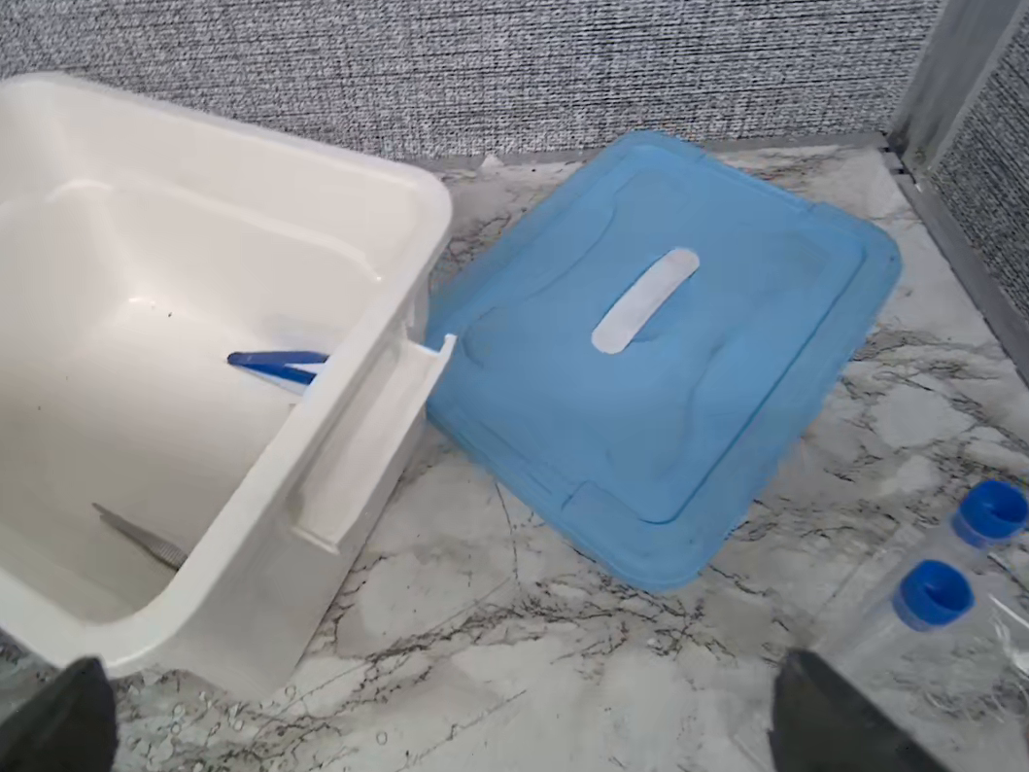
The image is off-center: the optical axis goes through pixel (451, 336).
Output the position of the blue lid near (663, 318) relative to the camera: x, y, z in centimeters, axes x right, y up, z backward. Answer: (16.2, 0.5, -45.6)
